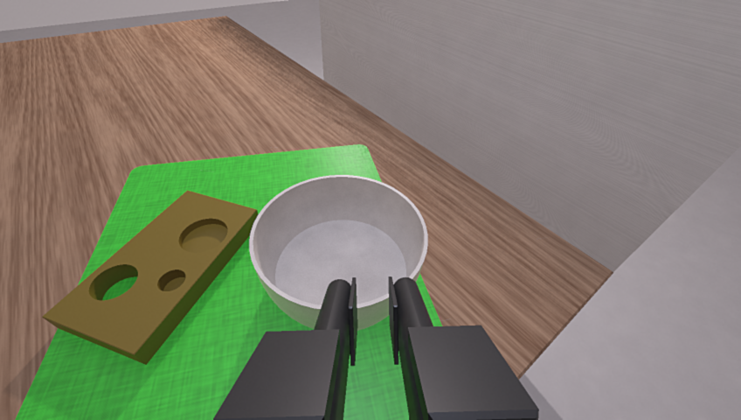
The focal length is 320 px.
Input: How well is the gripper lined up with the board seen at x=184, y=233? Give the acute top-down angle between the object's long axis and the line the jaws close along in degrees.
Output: 71 deg
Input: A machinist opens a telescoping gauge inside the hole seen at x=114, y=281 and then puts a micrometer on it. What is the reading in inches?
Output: 1.3 inches
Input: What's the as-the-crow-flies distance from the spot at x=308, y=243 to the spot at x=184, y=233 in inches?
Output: 4.5 inches
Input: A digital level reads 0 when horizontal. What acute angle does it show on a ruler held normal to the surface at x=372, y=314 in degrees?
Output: 4 deg
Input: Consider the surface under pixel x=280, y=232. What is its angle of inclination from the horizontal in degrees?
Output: 77 deg
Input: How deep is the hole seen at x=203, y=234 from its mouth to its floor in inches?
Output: 0.3 inches
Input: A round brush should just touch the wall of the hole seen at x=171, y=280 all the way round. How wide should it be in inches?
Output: 0.8 inches
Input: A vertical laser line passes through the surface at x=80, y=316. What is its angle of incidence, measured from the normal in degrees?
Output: 0 deg
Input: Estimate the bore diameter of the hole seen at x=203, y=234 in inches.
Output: 1.6 inches
